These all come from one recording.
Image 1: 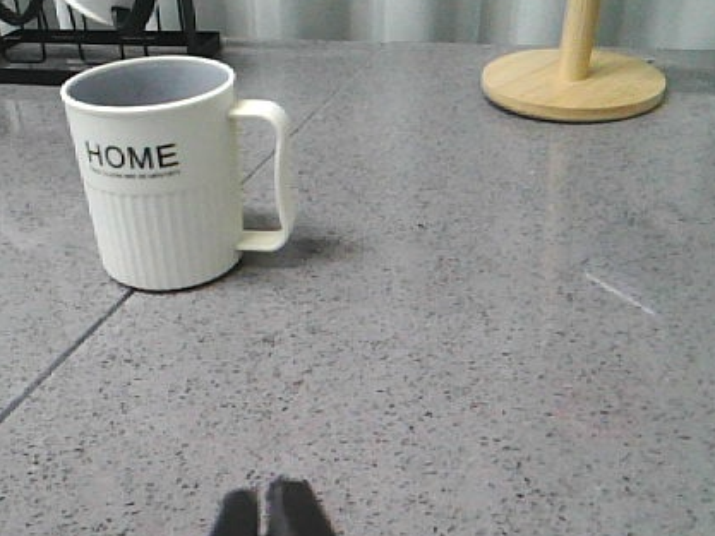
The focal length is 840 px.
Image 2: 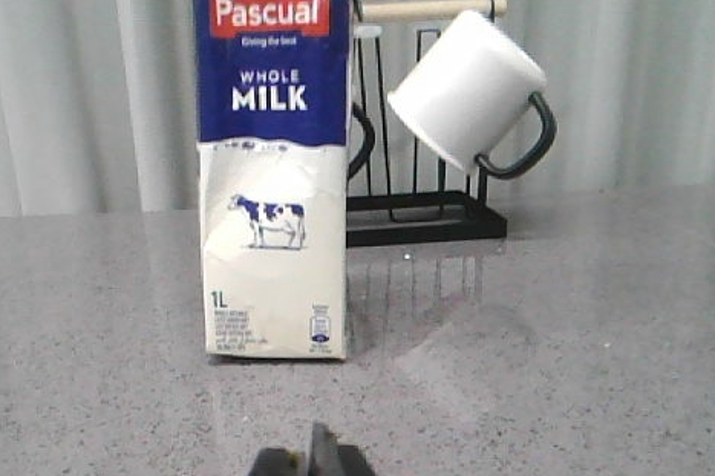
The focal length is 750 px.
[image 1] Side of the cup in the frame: left.
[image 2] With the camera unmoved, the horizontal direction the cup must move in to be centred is left.
